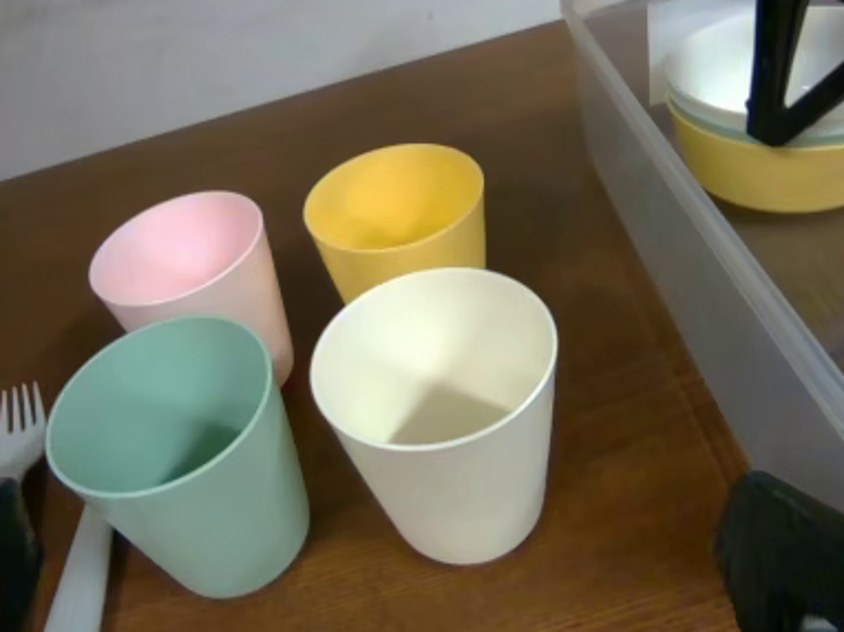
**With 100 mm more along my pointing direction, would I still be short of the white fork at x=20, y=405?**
yes

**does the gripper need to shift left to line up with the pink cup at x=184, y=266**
yes

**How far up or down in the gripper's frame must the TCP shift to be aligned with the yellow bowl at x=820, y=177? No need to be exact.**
down 3 cm

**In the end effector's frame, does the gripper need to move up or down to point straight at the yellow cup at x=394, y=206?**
down

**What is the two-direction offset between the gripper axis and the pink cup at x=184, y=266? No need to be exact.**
left 10 cm and down 8 cm

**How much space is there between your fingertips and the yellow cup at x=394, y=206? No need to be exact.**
~25 cm

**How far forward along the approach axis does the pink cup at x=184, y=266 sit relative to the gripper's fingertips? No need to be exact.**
~23 cm

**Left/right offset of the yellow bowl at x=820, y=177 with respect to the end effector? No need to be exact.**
right 19 cm

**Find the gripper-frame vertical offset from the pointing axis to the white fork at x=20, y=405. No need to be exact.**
down 16 cm

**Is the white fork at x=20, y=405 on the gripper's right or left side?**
left

